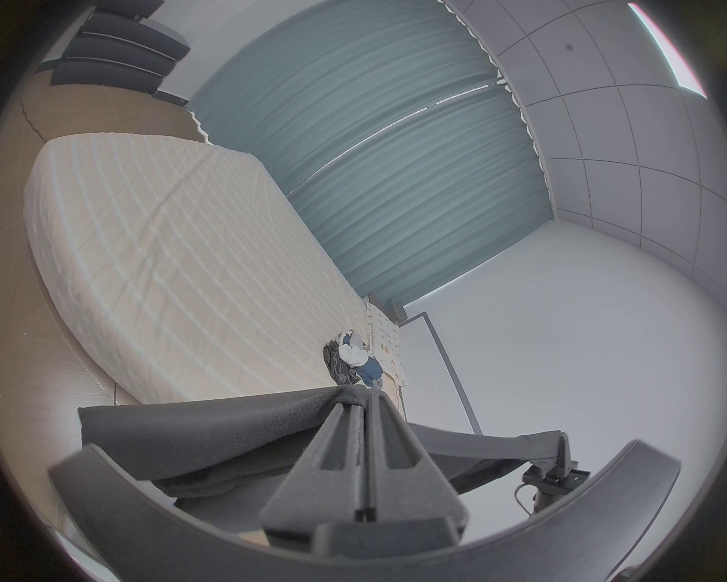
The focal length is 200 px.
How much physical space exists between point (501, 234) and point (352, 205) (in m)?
1.668

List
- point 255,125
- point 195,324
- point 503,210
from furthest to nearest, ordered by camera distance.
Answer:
point 503,210
point 255,125
point 195,324

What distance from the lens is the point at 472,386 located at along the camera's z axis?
109.7cm

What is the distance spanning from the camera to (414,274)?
82.65 inches

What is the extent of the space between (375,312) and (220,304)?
1351 mm

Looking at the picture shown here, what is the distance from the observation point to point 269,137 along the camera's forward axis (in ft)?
4.629

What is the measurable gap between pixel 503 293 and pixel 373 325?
1.195m

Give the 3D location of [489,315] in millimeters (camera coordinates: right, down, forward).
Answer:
(1055, 198, 1463)

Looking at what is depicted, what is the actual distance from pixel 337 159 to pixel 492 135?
155.1 centimetres

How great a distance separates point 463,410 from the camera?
39.55 inches

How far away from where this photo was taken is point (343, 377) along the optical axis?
81.3 centimetres

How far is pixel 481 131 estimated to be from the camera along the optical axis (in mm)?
1387

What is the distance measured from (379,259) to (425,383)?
1245 mm

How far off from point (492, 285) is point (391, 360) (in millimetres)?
1222

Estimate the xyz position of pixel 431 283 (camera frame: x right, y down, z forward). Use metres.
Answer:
(0.781, -0.090, 2.156)

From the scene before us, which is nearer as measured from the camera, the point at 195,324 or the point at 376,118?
the point at 195,324

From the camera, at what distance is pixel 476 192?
1.679m

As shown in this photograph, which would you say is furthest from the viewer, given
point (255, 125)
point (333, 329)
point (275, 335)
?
point (255, 125)

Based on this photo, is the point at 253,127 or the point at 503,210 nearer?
the point at 253,127

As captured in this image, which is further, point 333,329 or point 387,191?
point 387,191

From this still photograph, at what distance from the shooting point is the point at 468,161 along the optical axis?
154.0 cm

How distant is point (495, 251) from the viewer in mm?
1970

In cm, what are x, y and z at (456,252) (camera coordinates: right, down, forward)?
(101.7, -42.2, 198.5)
